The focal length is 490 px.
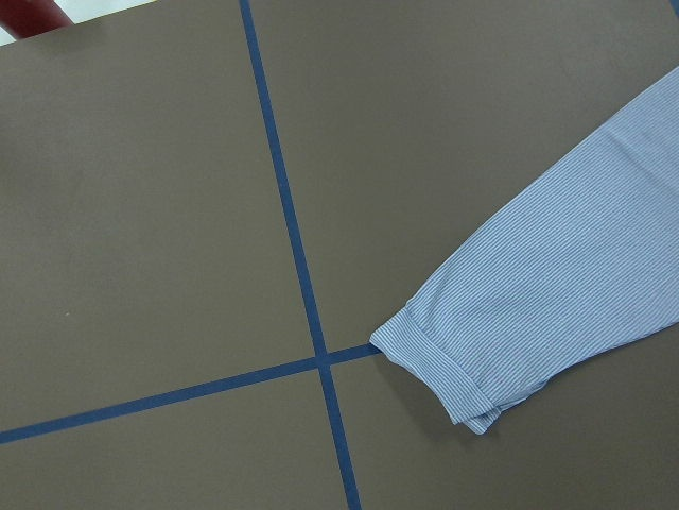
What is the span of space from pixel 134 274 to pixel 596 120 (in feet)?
1.447

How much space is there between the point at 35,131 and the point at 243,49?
22.4cm

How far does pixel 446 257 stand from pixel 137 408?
296 mm

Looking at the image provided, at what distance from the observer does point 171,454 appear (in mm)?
413

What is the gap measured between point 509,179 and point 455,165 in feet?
0.160

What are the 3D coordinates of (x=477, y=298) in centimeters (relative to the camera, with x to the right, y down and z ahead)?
(11.6, 3.4, 41.6)

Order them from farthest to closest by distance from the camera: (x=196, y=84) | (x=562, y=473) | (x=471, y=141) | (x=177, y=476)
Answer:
(x=196, y=84), (x=471, y=141), (x=177, y=476), (x=562, y=473)

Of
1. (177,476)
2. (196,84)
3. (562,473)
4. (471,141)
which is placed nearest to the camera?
(562,473)

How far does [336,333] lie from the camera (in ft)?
1.387

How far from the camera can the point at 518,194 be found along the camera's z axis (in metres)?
0.433

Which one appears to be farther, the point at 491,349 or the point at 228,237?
the point at 228,237

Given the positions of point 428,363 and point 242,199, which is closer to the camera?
point 428,363

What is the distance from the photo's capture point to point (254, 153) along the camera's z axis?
46.6cm

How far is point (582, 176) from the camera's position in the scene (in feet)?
1.417

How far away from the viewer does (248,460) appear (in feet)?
1.332

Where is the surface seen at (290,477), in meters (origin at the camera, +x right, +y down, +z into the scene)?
(-0.040, 0.178, 0.400)

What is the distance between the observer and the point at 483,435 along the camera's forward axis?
39.5 cm

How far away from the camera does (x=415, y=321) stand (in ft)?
1.365

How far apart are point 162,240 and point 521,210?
32.3 cm

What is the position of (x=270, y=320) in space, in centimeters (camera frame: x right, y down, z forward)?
(-6.1, 5.4, 43.0)

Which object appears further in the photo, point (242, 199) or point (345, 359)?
point (242, 199)

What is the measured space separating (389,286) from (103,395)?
0.266 meters

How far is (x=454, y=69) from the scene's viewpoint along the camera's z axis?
46.6 centimetres
